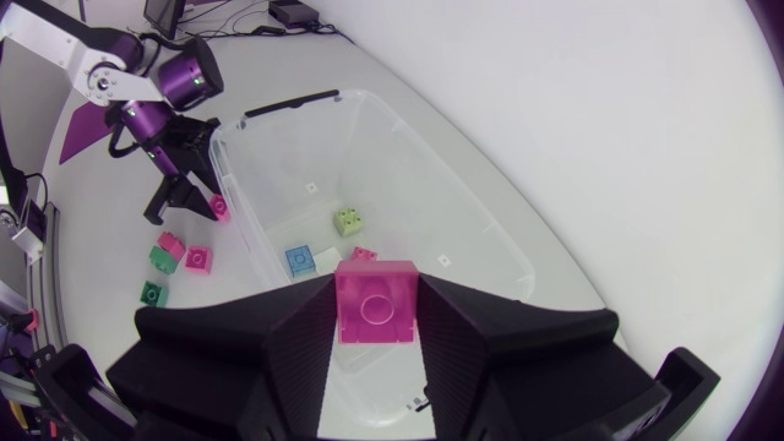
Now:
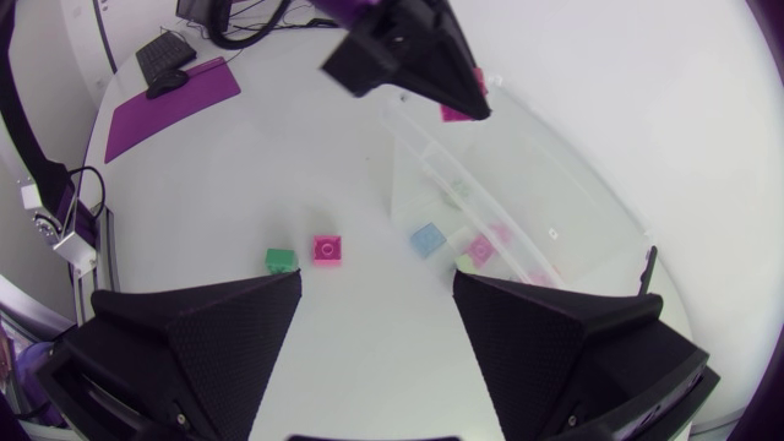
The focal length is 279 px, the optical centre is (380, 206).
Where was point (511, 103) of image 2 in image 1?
[436, 116]
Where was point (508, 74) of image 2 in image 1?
[437, 85]
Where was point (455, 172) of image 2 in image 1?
[236, 204]
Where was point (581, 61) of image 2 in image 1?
[512, 72]
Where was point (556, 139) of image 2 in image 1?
[481, 155]
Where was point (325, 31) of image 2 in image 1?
[265, 40]
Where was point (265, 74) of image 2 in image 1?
hidden
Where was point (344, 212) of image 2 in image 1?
[222, 225]
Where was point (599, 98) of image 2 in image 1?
[530, 112]
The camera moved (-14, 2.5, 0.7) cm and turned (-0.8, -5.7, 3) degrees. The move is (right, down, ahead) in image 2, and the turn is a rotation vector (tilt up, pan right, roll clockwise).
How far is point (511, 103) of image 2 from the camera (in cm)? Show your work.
Same point in image 1: (436, 116)
Lens distortion: too large to triangulate
Depth ≈ 60.0 cm
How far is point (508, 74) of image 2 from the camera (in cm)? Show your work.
Same point in image 1: (437, 85)
Lens distortion: too large to triangulate
Depth ≈ 59.4 cm
